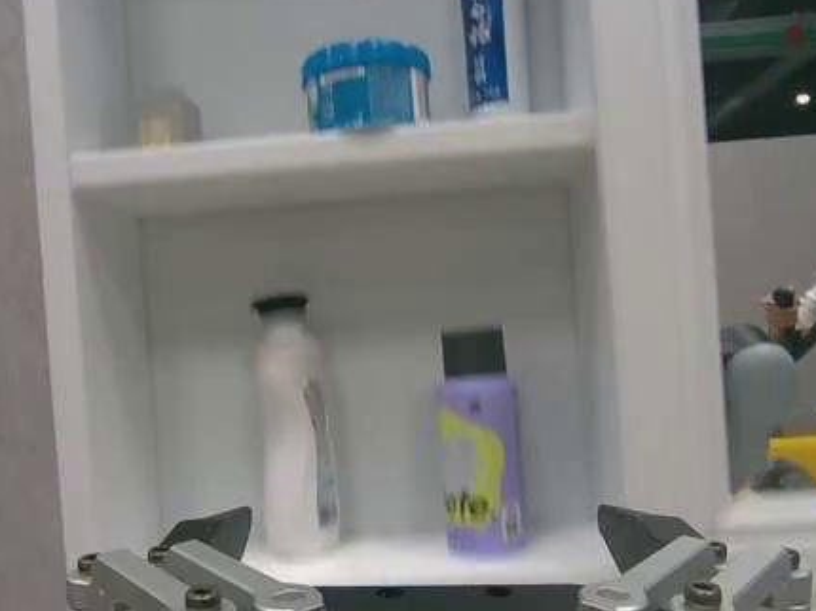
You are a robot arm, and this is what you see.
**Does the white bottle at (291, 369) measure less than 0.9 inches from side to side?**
no

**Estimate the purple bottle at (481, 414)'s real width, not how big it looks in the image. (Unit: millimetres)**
~43 millimetres

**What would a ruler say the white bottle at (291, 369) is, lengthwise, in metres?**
~0.152 metres

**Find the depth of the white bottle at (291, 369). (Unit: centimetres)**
~42.9 centimetres

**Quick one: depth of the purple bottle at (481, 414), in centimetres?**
~40.6 centimetres

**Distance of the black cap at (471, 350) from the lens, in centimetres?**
~41.0 centimetres

